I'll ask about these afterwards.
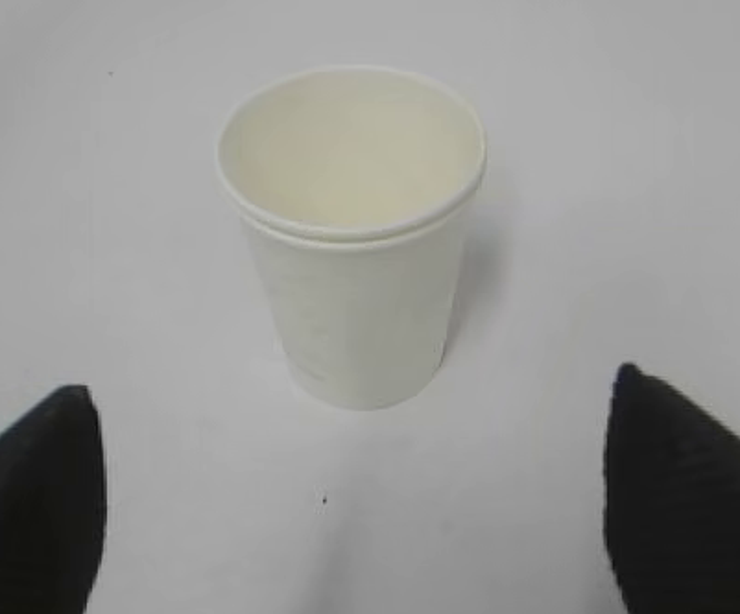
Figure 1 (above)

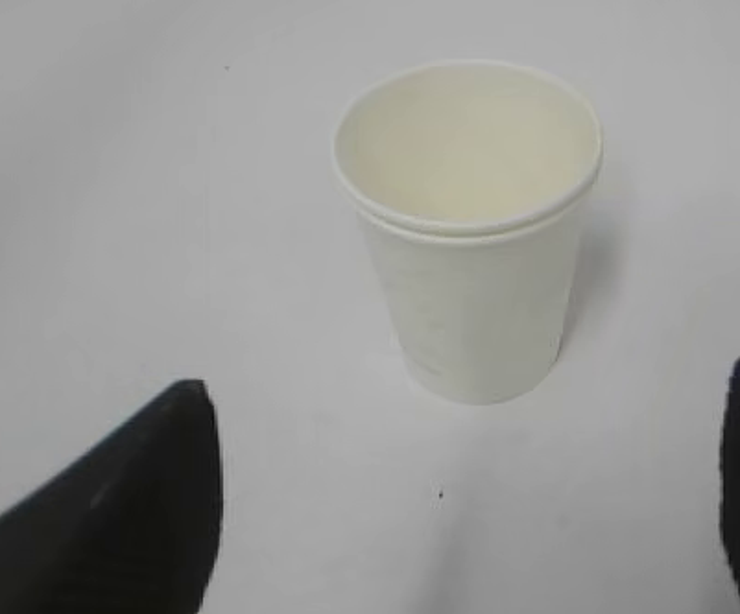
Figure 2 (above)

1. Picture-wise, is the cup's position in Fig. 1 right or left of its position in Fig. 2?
left
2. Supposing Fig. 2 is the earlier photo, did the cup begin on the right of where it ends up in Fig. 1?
yes
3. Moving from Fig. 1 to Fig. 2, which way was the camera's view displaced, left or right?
left
